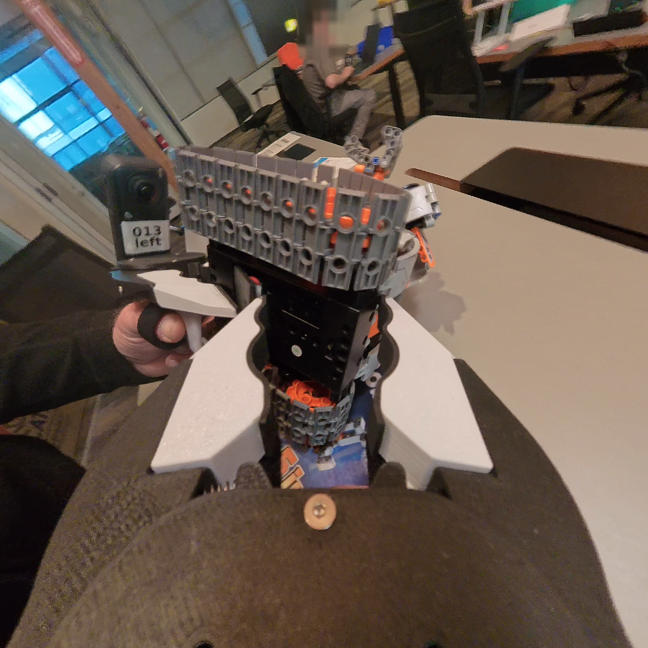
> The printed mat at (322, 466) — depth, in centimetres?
About 19.0 cm.
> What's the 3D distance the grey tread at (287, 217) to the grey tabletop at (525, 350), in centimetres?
I get 23.8 cm.
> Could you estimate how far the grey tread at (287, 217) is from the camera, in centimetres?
Estimated at 11.0 cm.
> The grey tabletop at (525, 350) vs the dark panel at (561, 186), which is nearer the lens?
It looks like the grey tabletop is nearer.
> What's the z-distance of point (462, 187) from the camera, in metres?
Roughly 0.421 m from the viewpoint.
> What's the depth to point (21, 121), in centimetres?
It's about 354.1 cm away.
